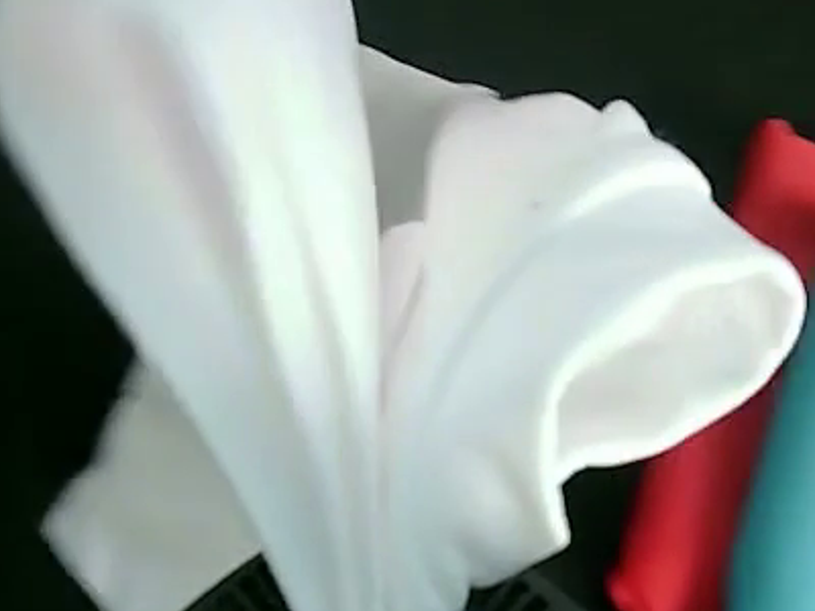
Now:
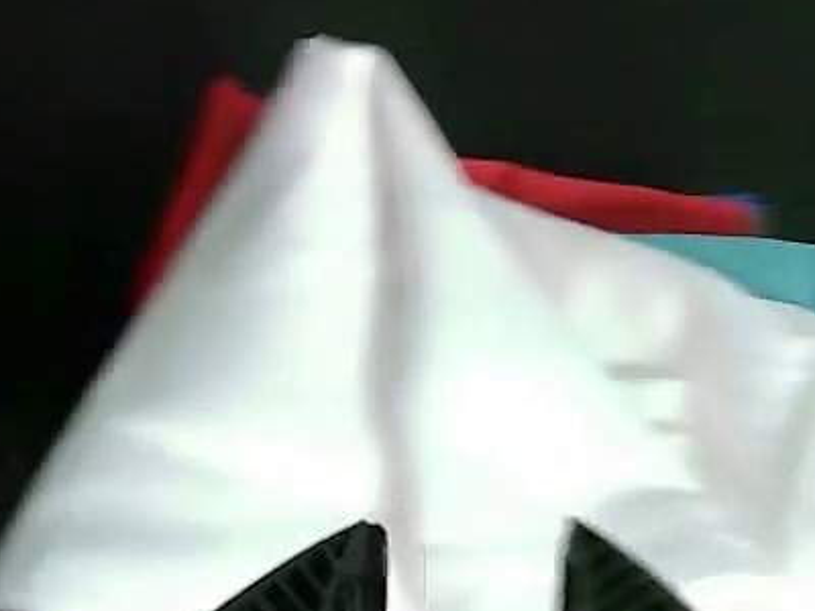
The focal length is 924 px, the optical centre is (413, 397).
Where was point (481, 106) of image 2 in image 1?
out of view
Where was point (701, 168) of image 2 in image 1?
out of view
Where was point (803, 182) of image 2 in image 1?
out of view
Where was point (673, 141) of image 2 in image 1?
out of view
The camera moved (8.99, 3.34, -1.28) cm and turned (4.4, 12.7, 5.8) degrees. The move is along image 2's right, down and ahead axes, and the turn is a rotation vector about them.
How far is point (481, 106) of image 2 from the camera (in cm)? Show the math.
Match in image 1: out of view, so can't triangulate
Depth ≈ 31.3 cm
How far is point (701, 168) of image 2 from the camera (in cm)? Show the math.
Match in image 1: out of view, so can't triangulate
Depth ≈ 32.8 cm
